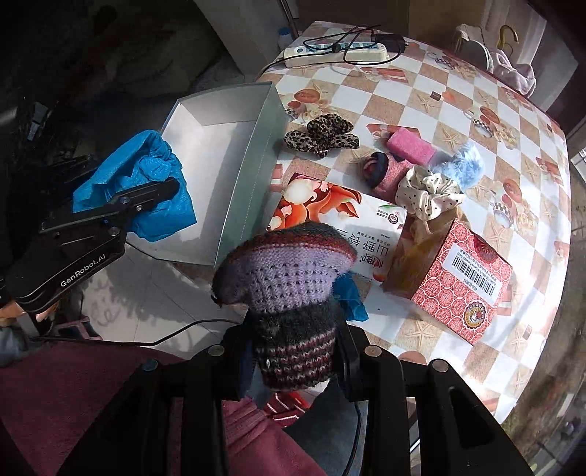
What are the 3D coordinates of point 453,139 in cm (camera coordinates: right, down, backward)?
(27.6, -19.3, -28.8)

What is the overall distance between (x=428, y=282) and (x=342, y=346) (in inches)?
4.04

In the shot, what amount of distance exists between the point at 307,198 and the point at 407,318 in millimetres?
211

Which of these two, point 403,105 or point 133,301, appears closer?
point 403,105

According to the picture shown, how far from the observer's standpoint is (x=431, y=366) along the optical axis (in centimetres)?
6.6

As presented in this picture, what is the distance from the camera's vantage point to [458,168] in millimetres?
246

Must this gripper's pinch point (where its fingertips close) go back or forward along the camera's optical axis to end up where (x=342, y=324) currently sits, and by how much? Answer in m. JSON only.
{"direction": "back", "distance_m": 0.035}

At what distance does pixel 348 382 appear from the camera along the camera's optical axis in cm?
7.0

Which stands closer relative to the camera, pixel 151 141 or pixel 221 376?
pixel 221 376

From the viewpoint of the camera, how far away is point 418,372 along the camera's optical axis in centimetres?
6.9

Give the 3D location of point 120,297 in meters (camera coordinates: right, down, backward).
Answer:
(-1.181, 0.321, -1.167)

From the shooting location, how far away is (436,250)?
0.500 ft

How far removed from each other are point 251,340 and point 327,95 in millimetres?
433

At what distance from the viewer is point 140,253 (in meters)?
1.147

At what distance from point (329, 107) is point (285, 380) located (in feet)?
1.376

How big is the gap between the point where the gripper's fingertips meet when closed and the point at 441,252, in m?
0.116

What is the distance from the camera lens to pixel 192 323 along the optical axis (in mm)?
962

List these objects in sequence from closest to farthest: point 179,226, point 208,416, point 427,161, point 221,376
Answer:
point 208,416 → point 221,376 → point 179,226 → point 427,161

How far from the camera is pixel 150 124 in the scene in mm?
1324

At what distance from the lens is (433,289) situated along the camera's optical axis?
0.472 feet

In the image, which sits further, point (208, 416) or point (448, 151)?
point (448, 151)

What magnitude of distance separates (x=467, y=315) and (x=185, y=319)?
114.8 cm

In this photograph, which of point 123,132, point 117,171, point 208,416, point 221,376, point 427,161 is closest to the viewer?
point 208,416

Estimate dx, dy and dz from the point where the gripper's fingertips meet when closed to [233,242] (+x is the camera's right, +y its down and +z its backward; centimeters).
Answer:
(-7.7, -4.6, -14.2)

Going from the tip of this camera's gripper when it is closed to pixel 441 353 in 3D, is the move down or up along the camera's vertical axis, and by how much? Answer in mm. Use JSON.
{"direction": "down", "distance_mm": 113}

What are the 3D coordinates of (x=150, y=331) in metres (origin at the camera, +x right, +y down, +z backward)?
(-0.844, 0.479, -1.063)

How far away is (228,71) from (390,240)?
1.684m
